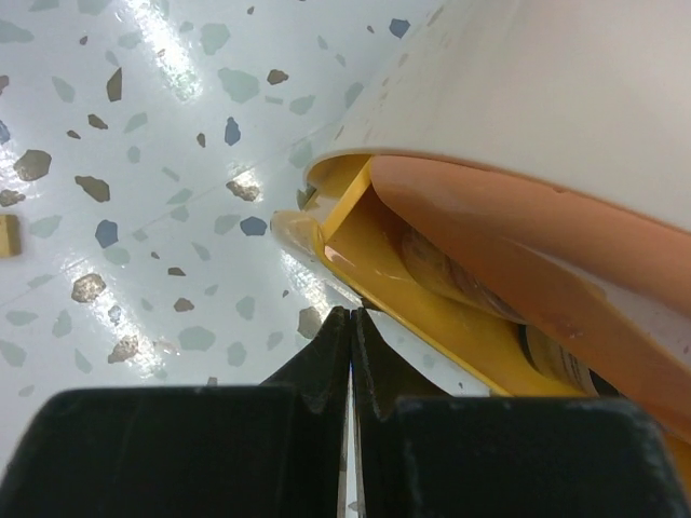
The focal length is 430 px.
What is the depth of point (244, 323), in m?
0.265
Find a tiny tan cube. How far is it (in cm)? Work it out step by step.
Position in the image: (11, 245)
Edges: (10, 215), (10, 256)
Apparent span = 256 - 215 = 41 px
True span ≈ 2.2 cm
Depth = focal length * true span / apparent span = 430 * 2.2 / 41 = 23.1 cm
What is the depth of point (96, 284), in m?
0.240
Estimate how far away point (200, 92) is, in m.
0.243
